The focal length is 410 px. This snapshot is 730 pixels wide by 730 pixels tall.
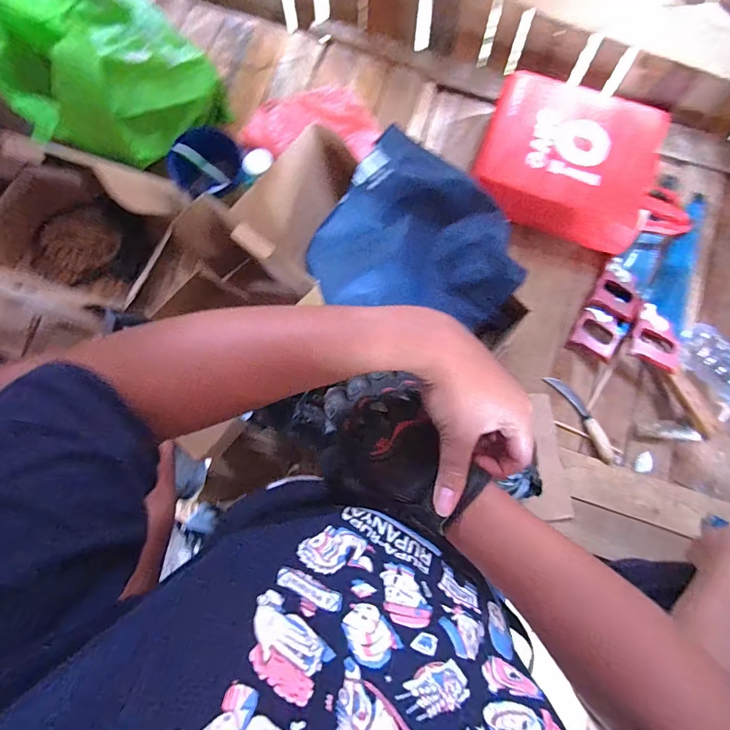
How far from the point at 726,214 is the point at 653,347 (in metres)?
0.433

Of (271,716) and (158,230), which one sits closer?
(271,716)

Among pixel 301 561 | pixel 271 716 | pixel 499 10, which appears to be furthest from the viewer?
pixel 499 10

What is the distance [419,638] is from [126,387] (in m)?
0.255

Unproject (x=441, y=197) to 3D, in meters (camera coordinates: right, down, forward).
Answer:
(0.138, -0.302, 0.747)

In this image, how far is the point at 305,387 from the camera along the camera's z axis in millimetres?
319

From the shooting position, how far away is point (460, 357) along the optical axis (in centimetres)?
30.7

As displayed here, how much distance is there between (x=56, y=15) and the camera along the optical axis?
2.624 feet

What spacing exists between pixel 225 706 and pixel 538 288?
3.067 feet

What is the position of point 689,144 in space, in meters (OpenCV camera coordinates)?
(0.813, -0.554, 1.037)

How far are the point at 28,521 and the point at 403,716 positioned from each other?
21.7 cm

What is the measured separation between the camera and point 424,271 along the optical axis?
77.3 cm

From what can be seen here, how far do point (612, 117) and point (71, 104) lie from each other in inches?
42.61

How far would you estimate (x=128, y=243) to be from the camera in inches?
33.64

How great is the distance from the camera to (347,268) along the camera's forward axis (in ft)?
2.428

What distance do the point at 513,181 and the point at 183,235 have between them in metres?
0.682

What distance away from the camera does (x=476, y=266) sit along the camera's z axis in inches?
30.29

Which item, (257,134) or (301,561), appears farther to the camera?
(257,134)

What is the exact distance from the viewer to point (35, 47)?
2.624ft

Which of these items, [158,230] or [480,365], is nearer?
[480,365]

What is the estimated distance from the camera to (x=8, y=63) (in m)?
0.799

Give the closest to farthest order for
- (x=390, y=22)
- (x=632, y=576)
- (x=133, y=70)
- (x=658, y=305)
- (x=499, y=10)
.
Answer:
(x=632, y=576), (x=133, y=70), (x=658, y=305), (x=499, y=10), (x=390, y=22)

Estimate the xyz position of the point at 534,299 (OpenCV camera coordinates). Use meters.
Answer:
(0.378, -0.146, 0.921)
